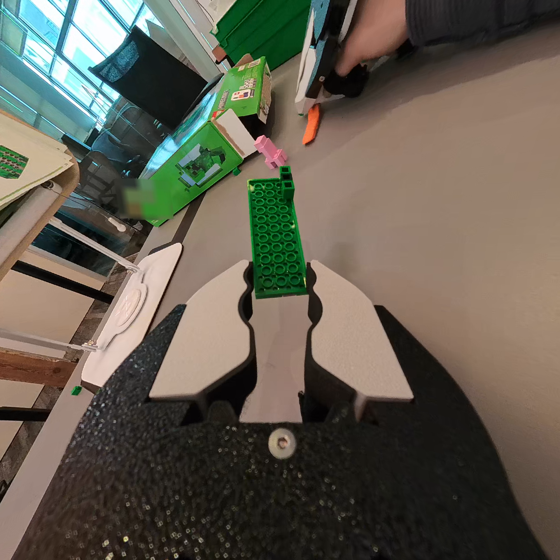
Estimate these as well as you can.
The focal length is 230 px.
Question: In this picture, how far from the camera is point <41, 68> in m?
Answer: 4.32 m

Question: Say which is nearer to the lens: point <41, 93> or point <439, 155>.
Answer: point <439, 155>

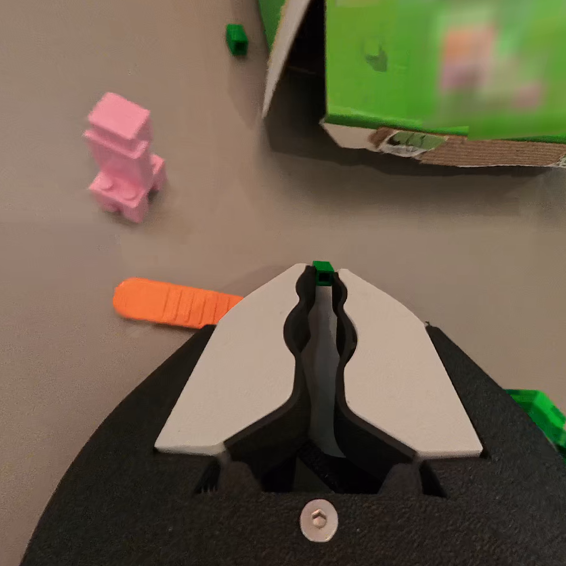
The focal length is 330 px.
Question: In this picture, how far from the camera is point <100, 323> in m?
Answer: 0.13 m

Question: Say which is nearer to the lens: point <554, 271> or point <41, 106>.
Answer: point <41, 106>

